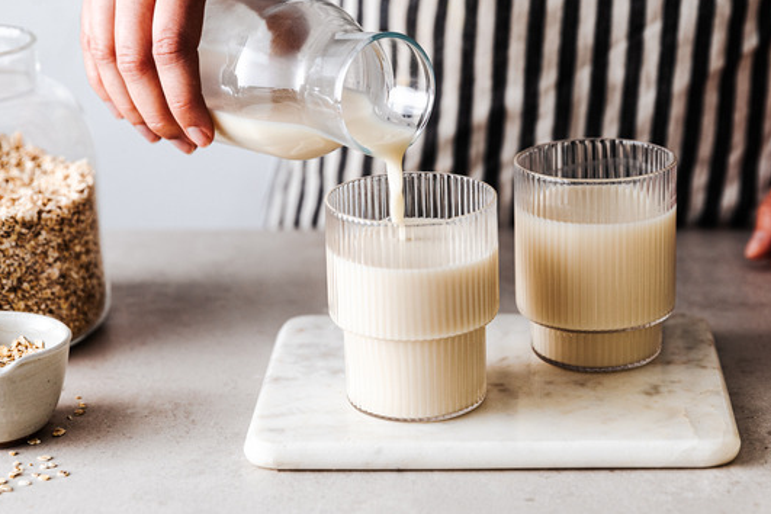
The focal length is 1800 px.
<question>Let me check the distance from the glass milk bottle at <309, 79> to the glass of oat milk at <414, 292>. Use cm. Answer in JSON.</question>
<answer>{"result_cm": 10.6}</answer>
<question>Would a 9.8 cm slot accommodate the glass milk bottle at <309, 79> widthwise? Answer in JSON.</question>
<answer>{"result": true}</answer>
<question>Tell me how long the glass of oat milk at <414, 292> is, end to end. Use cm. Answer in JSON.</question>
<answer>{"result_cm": 11.3}</answer>
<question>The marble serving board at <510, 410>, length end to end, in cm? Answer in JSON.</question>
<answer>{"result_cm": 21.8}</answer>
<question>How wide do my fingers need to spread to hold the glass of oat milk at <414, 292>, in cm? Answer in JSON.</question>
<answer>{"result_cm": 7.8}</answer>
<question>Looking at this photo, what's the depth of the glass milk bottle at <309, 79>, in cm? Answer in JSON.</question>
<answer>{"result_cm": 80.6}</answer>
